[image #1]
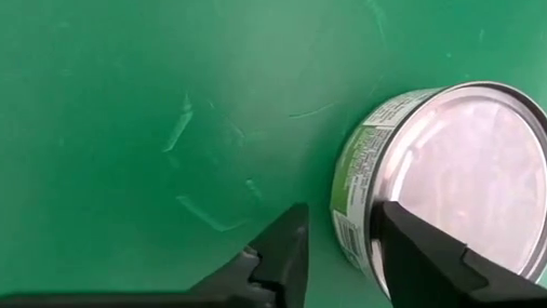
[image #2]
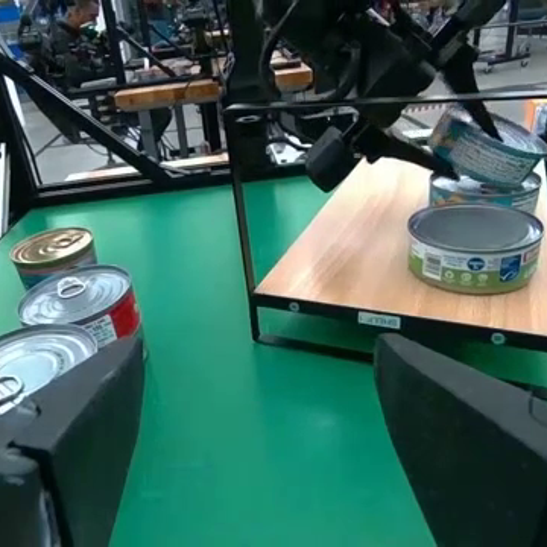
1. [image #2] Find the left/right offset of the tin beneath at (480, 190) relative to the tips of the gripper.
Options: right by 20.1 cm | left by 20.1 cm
right by 20.1 cm
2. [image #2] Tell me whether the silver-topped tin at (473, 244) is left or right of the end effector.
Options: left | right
right
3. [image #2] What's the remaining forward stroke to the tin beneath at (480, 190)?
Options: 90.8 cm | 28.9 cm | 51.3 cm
28.9 cm
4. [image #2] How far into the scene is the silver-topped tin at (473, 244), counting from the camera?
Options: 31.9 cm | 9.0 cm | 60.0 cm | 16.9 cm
31.9 cm
